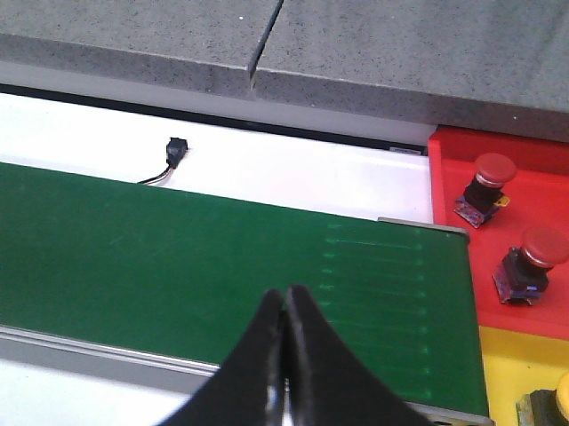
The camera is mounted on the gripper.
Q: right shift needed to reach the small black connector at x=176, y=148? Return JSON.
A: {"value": false}
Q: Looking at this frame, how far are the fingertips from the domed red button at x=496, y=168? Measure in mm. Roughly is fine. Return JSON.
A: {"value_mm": 367}
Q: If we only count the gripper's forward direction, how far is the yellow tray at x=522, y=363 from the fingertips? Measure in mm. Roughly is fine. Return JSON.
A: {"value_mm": 204}
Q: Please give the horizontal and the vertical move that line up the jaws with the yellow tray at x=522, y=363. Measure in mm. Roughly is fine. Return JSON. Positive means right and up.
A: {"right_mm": 198, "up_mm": -187}
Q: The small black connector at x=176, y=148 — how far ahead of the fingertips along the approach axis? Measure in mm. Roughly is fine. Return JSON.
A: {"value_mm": 410}
